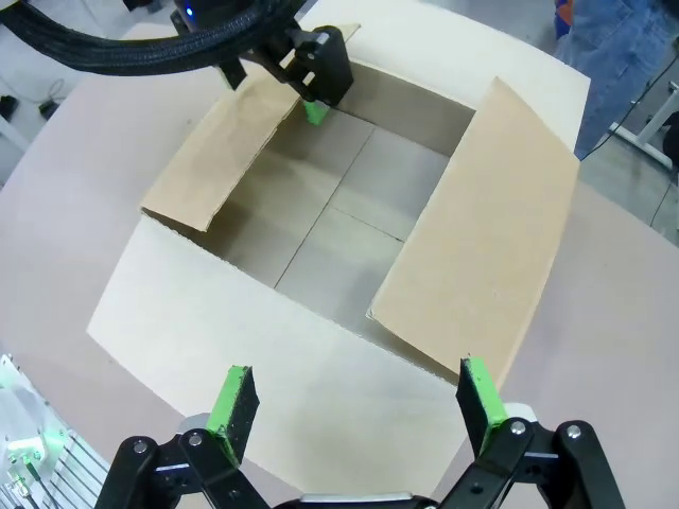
### What's the camera depth reading for pixel (467,55)? Answer in a sentence.
The depth of pixel (467,55) is 36.1 cm.

### Find out if pixel (248,82) is farther than 70 cm from the camera
No

### In terms of distance from the camera, by what margin does pixel (146,37) exceed pixel (164,196)? Answer in a sentence.
In this image, pixel (146,37) is behind pixel (164,196) by roughly 24.7 cm.

### Give me the depth of pixel (336,344). Answer in a sentence.
The z-distance from the camera to pixel (336,344) is 28.1 cm.

### Could you tell me how far apart pixel (248,82) and pixel (467,55) really are? Answer in a sentence.
As the crow flies, pixel (248,82) to pixel (467,55) is 23.4 cm.

### Can you tell me which is farther away, pixel (351,484) or pixel (284,255)? Answer in a sentence.
Given pixel (351,484) and pixel (284,255), the farther one from the lens is pixel (284,255).

### How far are pixel (351,484) and pixel (164,196) from each other? Answer in a sentence.
Between pixel (351,484) and pixel (164,196), the distance is 28.0 cm.

